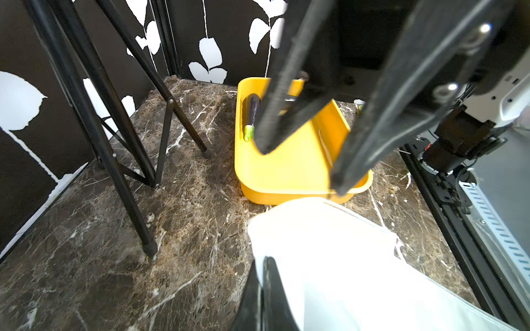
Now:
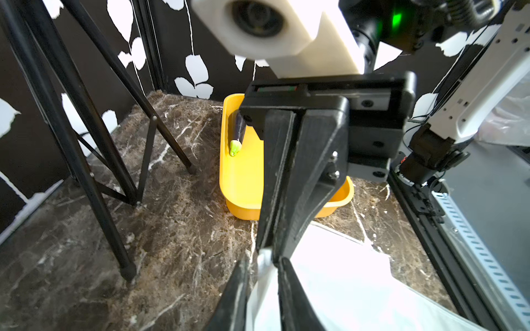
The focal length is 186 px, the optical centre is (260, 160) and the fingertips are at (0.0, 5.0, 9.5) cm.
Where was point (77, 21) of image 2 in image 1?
[97, 3]
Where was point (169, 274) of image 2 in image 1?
[187, 253]
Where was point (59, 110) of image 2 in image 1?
[82, 91]
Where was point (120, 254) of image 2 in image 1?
[142, 232]
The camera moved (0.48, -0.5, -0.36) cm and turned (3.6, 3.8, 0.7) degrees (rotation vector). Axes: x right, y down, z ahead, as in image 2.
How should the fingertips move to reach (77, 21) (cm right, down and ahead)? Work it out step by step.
Same point in image 1: (97, 3)
Lens distortion: small
Without the rotation = (97, 3) rotated by (-3.6, -3.8, -0.7) degrees = (81, 15)
Disparity in y = 15 - 21 = -6 px, too small to triangulate
Depth ≈ 17.7 cm
Right of the camera ≈ -17.5 cm
Down from the camera ≈ -12.5 cm
Offset = (right, down, depth) - fingertips = (-17.5, -12.5, 17.7) - (0.0, 5.0, 9.5) = (-17.5, -17.5, 8.2) cm
Between the fingers? no
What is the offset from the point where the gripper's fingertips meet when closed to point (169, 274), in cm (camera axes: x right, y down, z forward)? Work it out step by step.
Same point in image 1: (187, 253)
Lens distortion: small
Without the rotation = (187, 253) rotated by (-3.6, -3.8, -0.7) degrees = (171, 272)
Disparity in x = 171 - 169 = 2 px, too small to triangulate
Depth ≈ 28.0 cm
Right of the camera ≈ -13.7 cm
Down from the camera ≈ 16.2 cm
Offset = (right, down, depth) - fingertips = (-13.7, 16.2, 28.0) - (0.0, 5.0, 9.5) = (-13.7, 11.2, 18.5) cm
Between the fingers? no
